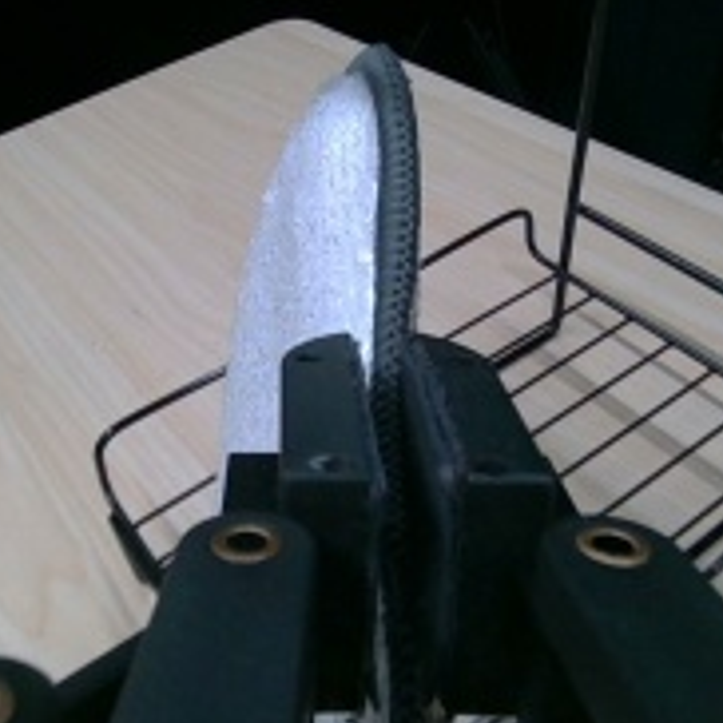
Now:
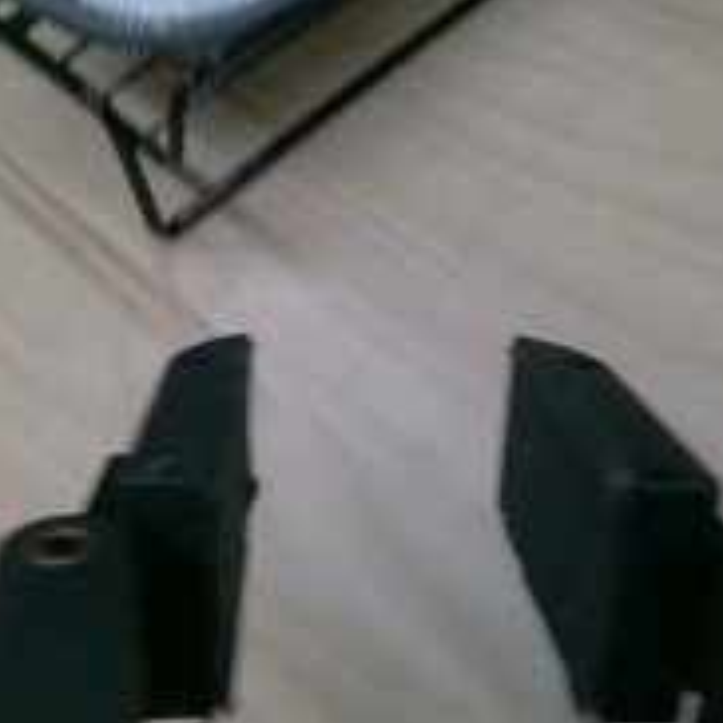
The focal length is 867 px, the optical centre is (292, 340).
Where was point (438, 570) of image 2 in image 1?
out of view
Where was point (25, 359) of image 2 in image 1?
out of view
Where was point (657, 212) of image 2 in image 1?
out of view
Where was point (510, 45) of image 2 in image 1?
hidden
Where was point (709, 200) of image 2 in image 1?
out of view
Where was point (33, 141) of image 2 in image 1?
hidden
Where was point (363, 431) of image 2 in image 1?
out of view
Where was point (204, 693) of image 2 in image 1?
on the gripper
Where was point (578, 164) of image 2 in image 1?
out of view
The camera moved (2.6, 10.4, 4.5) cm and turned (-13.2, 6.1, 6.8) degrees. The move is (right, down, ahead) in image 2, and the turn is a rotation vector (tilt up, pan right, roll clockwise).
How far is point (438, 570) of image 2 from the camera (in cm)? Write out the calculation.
Same point in image 1: out of view, so can't triangulate
Depth ≈ 15.9 cm
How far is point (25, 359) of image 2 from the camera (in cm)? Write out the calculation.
Same point in image 1: out of view, so can't triangulate
Depth ≈ 19.6 cm
